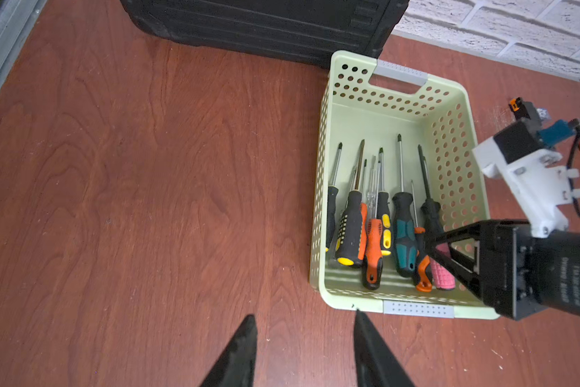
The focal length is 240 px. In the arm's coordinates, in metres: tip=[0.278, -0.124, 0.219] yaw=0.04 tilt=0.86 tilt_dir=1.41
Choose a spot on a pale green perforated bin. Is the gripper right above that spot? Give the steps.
Pale green perforated bin: pixel (365, 111)
Where the gripper would land: (269, 294)
Offset right in the picture ≈ 0.146 m
Offset up in the picture ≈ 0.267 m
Picture right, in the arm's axes = (cos(yaw), sin(yaw)) = (cos(0.04), sin(0.04)) = (0.999, 0.040)
Picture up, in the arm's axes = (-sin(yaw), cos(yaw)) = (-0.040, 0.999)
Move = offset right · picture right + offset up · picture up = 0.146 · (0.999, 0.040) + 0.267 · (-0.040, 0.999) = (0.135, 0.273) m
New position = tip + move = (0.278, -0.124) + (0.135, 0.273) = (0.413, 0.149) m
Length of the move = √(0.135² + 0.273²) = 0.305 m
Lined up (within 0.02 m)? 0.305 ≥ 0.02, so no
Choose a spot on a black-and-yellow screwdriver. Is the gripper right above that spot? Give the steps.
Black-and-yellow screwdriver: pixel (351, 244)
Where the gripper would land: (269, 294)
Offset right in the picture ≈ 0.091 m
Offset up in the picture ≈ 0.052 m
Picture right, in the arm's axes = (cos(yaw), sin(yaw)) = (cos(0.04), sin(0.04)) = (0.999, 0.040)
Picture up, in the arm's axes = (-sin(yaw), cos(yaw)) = (-0.040, 0.999)
Move = offset right · picture right + offset up · picture up = 0.091 · (0.999, 0.040) + 0.052 · (-0.040, 0.999) = (0.089, 0.056) m
New position = tip + move = (0.278, -0.124) + (0.089, 0.056) = (0.367, -0.068) m
Length of the move = √(0.089² + 0.056²) = 0.105 m
Lined up (within 0.02 m)? 0.105 ≥ 0.02, so no
